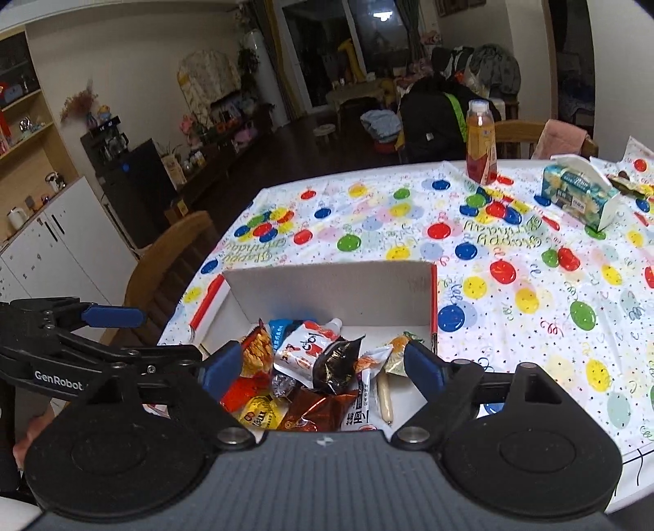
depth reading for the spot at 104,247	166cm
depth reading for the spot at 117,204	204cm
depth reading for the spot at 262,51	378cm
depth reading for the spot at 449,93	166cm
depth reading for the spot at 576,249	38cm
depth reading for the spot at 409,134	185cm
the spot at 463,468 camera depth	4cm
